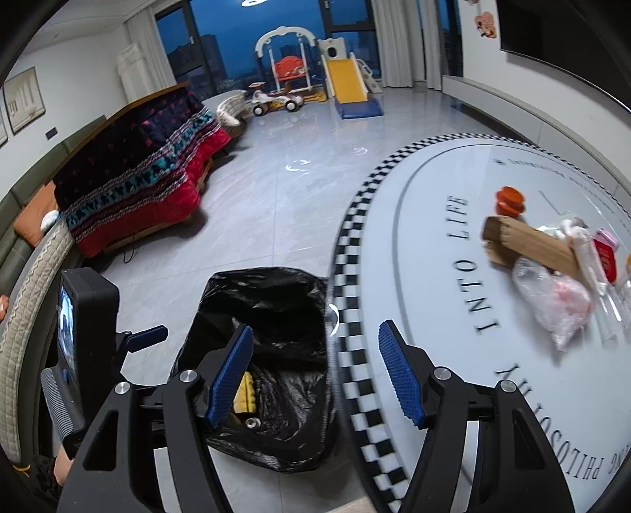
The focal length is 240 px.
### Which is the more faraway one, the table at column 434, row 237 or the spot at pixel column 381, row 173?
spot at pixel column 381, row 173

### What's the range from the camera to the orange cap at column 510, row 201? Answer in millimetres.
207

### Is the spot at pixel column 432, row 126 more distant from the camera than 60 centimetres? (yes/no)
Yes

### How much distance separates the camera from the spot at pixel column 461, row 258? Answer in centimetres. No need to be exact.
21

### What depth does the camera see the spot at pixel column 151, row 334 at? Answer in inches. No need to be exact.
8

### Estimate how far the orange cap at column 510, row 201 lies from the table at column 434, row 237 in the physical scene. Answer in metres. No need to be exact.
0.11

